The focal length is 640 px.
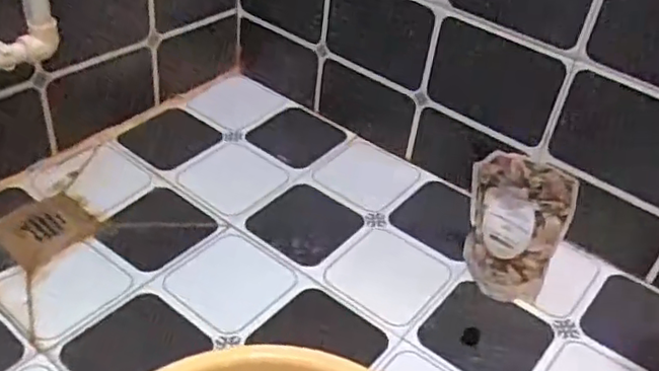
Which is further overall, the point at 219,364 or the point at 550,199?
the point at 550,199

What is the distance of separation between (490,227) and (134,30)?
633 millimetres

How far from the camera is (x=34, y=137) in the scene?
3.138 feet

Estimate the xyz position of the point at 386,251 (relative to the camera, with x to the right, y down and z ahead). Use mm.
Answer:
(80, 93, 897)

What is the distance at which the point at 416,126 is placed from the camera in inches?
39.95

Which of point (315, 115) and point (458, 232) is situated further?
point (315, 115)

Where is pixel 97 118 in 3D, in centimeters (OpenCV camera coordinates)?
(-38.4, -11.2, 106.5)

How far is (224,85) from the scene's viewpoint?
115.6 cm

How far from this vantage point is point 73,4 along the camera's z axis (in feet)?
3.115

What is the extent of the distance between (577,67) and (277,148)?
49.4 centimetres

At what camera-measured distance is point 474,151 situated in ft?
3.202

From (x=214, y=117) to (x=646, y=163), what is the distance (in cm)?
70.2

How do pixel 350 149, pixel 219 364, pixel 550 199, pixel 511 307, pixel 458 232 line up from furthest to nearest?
pixel 350 149
pixel 458 232
pixel 511 307
pixel 550 199
pixel 219 364

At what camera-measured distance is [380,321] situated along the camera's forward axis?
31.71 inches

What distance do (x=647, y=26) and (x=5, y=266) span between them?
33.44 inches

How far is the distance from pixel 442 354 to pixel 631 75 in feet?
1.334

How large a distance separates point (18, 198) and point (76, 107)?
17.6cm

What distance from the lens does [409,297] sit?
2.748 feet

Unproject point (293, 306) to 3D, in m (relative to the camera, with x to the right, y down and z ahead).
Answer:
(-0.046, 0.156, 0.829)

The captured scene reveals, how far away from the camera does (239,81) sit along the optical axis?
116.2 cm

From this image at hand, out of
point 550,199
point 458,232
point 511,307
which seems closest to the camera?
point 550,199

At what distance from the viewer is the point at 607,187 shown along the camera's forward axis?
0.845m
